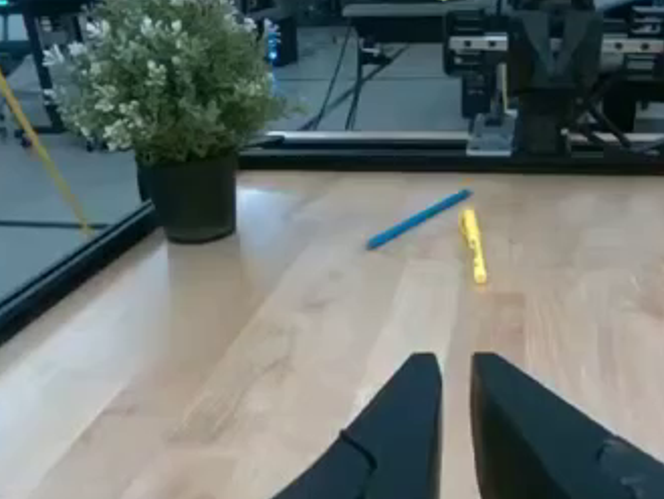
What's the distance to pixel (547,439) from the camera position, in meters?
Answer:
Roughly 0.071 m.
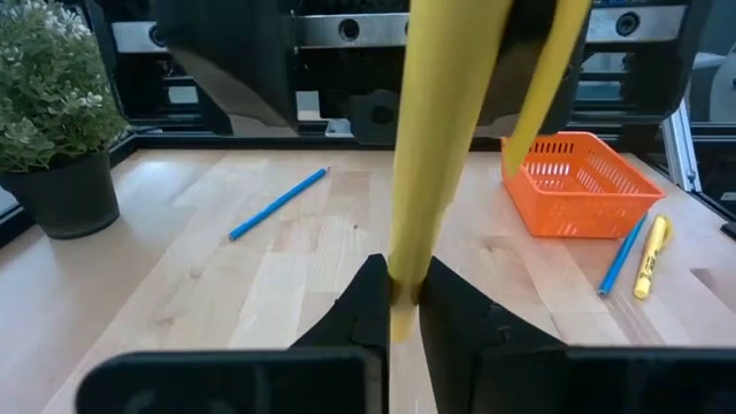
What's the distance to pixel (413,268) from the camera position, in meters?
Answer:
Roughly 0.086 m.
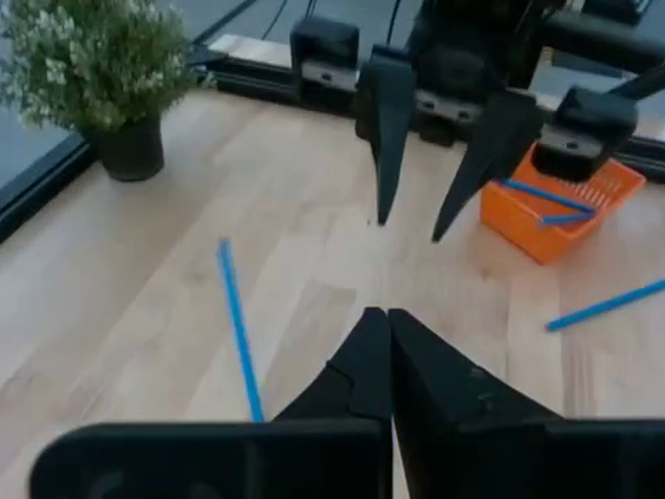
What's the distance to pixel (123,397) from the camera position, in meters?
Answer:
Roughly 0.346 m.
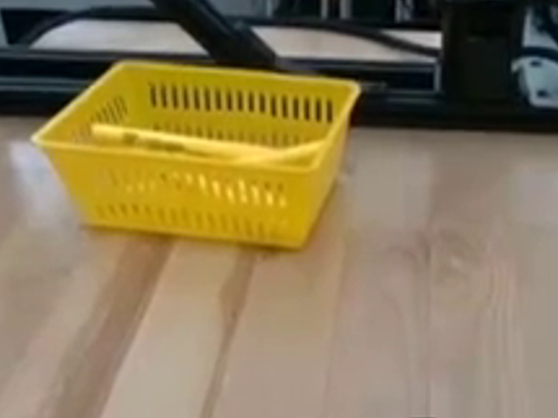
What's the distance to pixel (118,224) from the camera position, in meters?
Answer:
Roughly 0.490 m.
